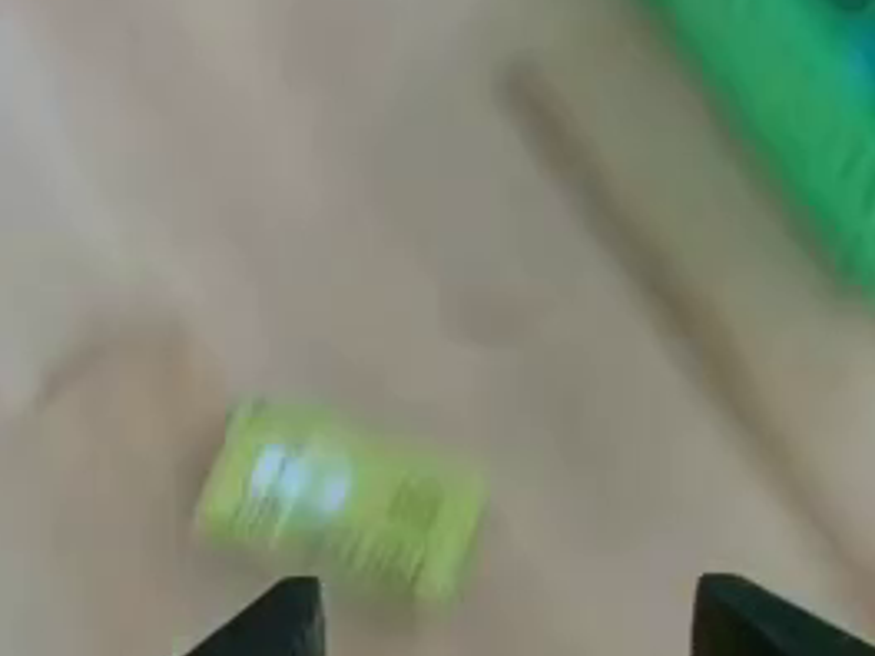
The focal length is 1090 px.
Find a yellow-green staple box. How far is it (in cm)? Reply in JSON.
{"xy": [352, 505], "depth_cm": 21.6}
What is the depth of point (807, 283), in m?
0.24
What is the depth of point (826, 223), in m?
0.23
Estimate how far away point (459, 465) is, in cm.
23.2
